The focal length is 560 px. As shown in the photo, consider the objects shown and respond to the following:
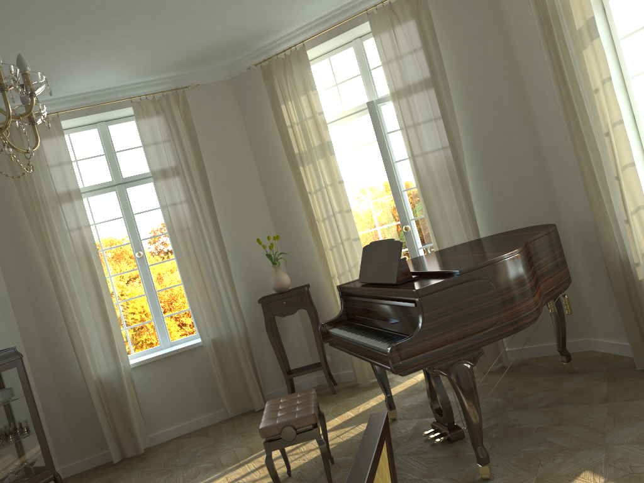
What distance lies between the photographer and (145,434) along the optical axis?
17.9 ft

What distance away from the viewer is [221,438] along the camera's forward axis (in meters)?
5.24

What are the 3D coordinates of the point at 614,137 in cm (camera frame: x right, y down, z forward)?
(194, -69, 371)

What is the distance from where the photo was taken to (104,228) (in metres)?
5.95

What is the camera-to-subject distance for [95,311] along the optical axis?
5.37 m

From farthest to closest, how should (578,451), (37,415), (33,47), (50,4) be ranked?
(37,415) > (33,47) > (50,4) > (578,451)

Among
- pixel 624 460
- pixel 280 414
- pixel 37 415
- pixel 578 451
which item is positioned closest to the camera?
pixel 624 460

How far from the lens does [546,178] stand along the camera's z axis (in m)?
4.74

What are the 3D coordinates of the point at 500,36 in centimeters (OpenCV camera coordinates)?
(152, -174, 475)

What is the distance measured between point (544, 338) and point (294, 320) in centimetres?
256

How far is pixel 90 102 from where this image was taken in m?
5.67

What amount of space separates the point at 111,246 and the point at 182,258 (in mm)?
891

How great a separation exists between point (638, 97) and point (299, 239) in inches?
132

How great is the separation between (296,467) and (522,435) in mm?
1609

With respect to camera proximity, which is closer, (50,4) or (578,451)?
(578,451)

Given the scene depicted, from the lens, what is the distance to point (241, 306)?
597 centimetres

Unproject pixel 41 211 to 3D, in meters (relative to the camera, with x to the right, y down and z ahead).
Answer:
(-2.70, -0.29, 5.38)

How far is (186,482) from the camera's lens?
4.39 metres

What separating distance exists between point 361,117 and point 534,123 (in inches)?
69.9

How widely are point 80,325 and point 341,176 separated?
2.91m

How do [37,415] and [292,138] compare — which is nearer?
[37,415]

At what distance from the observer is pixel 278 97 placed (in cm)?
564

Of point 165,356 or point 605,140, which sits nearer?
point 605,140
